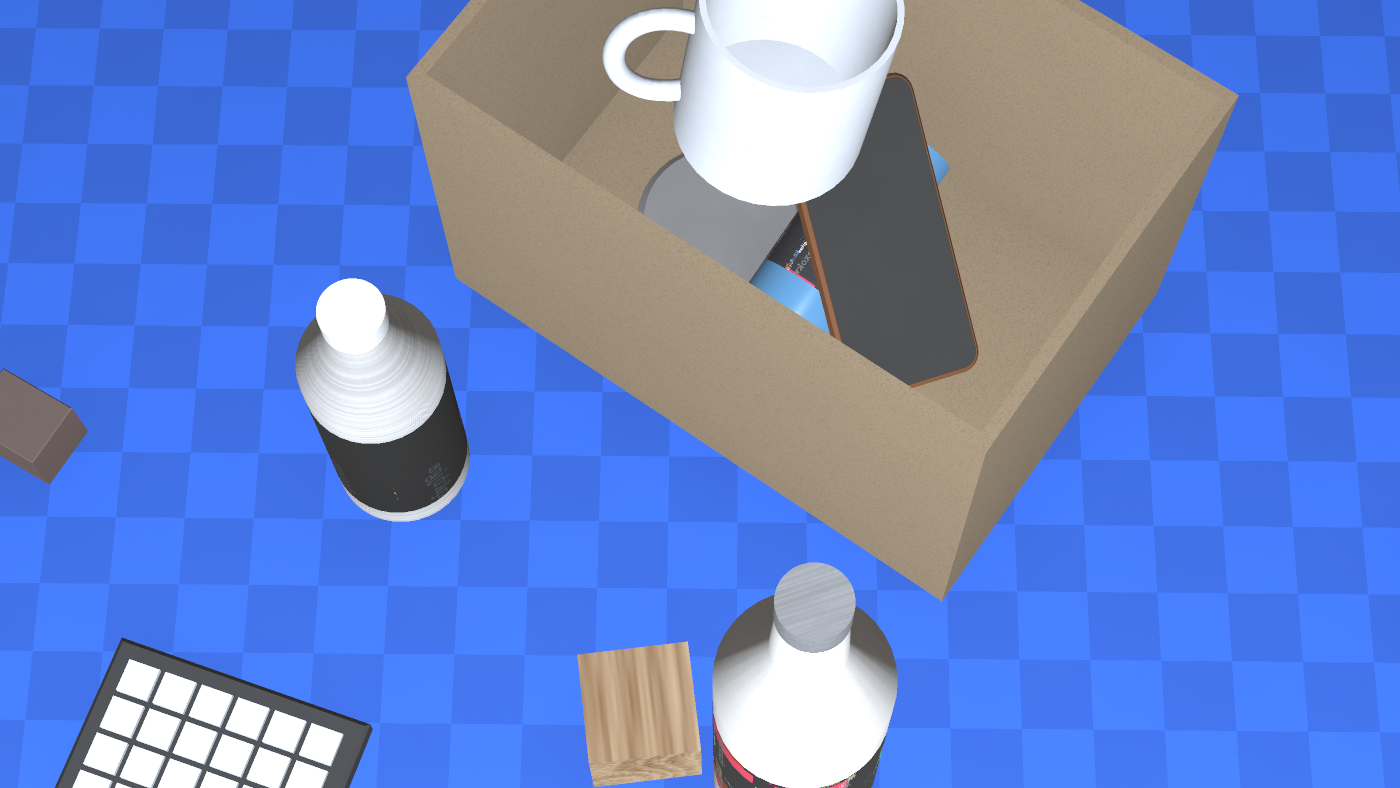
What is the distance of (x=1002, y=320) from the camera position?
1283 mm

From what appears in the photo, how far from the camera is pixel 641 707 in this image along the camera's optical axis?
45.79 inches

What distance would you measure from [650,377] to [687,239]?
0.079m

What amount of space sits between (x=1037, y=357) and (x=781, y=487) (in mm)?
233

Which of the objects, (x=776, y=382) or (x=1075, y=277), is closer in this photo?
(x=776, y=382)

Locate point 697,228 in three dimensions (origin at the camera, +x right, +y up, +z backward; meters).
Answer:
(-0.001, 0.083, -1.264)

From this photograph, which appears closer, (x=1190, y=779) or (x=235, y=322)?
(x=1190, y=779)

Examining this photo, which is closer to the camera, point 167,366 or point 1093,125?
point 1093,125

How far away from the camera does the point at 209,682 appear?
1.208m

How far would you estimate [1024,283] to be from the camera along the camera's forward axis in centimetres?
129.0

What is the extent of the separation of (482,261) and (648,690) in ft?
0.765

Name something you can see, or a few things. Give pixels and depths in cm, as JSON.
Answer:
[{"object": "block", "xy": [640, 714], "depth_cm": 116.2}]

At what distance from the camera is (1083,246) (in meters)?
1.283

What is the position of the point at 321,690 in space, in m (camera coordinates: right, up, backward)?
(-0.184, -0.144, -1.220)

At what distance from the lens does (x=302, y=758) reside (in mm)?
1194

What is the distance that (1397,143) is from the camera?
132.0 centimetres

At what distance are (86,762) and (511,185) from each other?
34.5 cm

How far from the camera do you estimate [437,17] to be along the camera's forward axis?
1.351m
